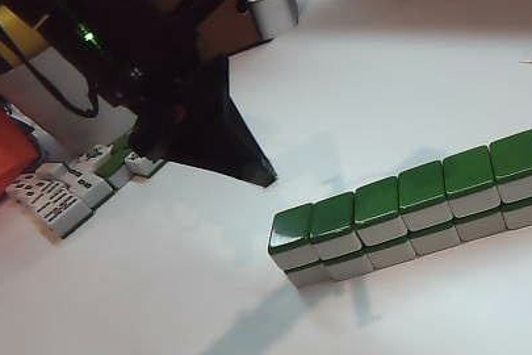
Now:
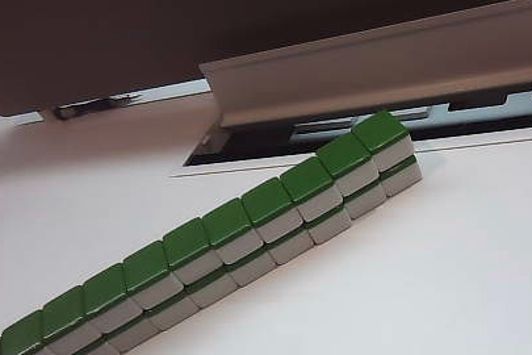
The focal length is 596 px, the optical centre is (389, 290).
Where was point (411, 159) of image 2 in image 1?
out of view
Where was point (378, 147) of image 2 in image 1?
out of view
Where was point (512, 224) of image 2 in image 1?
out of view
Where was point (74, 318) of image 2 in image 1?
[434, 193]
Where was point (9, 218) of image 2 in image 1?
[343, 77]
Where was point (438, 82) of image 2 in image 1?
out of view
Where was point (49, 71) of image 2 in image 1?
out of view
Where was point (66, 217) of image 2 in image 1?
[402, 86]
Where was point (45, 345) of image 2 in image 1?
[400, 213]
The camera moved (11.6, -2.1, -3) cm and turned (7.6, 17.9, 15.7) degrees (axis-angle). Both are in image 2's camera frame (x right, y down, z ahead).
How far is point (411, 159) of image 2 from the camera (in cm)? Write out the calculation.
Same point in image 1: out of view, so can't triangulate
Depth ≈ 45.4 cm
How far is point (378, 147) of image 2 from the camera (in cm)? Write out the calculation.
Same point in image 1: out of view, so can't triangulate
Depth ≈ 43.6 cm
